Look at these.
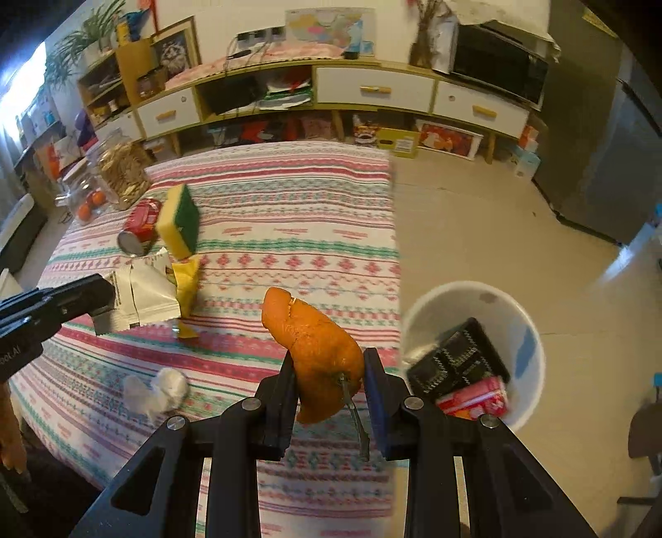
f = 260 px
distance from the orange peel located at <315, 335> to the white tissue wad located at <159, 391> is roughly 0.166 m
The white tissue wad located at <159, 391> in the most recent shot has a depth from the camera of 0.169 m.
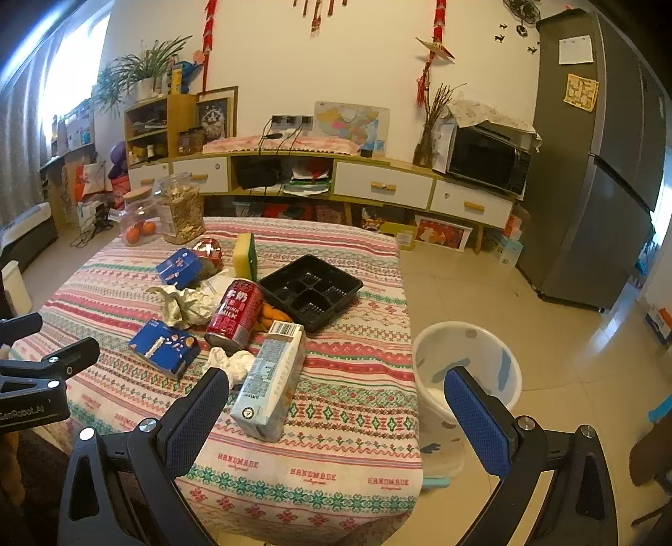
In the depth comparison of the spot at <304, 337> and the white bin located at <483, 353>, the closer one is the spot at <304, 337>.
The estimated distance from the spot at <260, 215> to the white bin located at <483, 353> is 1.142 m.
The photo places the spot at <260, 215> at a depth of 1.198 m.
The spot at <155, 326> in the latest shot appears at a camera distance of 0.278 m.
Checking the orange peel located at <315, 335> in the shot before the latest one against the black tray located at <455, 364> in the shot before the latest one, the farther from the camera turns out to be the black tray.
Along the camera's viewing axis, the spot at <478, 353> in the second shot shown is 0.398 m out.
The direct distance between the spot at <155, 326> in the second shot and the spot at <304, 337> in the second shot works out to 0.205 m.
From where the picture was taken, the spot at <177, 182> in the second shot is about 0.435 m away.
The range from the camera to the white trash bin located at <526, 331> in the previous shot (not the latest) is 0.240 m.
